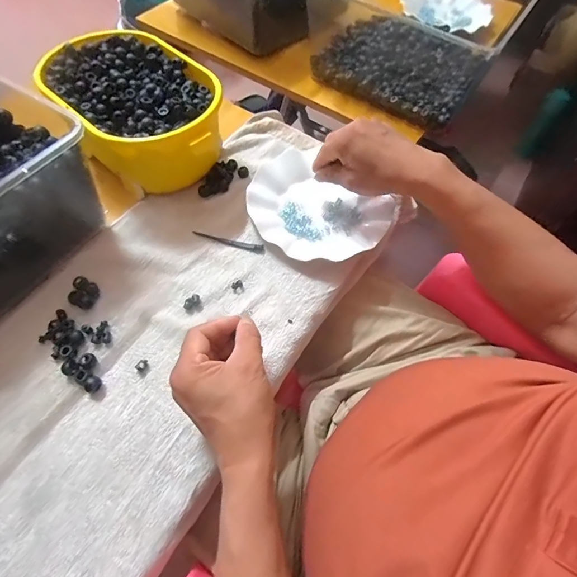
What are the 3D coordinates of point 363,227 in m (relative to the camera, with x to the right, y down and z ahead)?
(0.095, -0.078, 0.464)

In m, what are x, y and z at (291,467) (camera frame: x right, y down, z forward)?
(0.003, 0.200, 0.408)

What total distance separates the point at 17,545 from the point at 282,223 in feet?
1.317

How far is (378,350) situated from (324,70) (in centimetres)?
48.9

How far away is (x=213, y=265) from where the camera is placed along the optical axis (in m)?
0.438

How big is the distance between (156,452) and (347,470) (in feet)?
0.573

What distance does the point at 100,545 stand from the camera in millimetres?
303

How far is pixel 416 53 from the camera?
62.3cm

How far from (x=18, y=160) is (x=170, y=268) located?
0.184 meters

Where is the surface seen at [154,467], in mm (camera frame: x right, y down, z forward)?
(-122, 163, 332)

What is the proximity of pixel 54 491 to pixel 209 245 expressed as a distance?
28.6 cm

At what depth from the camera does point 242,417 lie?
0.273 meters

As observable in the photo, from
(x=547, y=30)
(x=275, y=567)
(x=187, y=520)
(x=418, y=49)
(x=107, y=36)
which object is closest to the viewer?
(x=275, y=567)

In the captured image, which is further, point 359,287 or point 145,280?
point 359,287

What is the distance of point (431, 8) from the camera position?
30.18 inches

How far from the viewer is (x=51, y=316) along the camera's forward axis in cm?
39.2

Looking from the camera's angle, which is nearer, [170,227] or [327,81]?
[170,227]

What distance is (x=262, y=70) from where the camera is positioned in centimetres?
65.2

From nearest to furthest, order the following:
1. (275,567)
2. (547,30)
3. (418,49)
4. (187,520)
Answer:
1. (275,567)
2. (187,520)
3. (418,49)
4. (547,30)

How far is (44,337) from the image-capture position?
0.381 m

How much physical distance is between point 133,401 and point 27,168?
231mm

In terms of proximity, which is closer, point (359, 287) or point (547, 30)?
point (359, 287)

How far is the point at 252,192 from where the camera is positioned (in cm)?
46.6
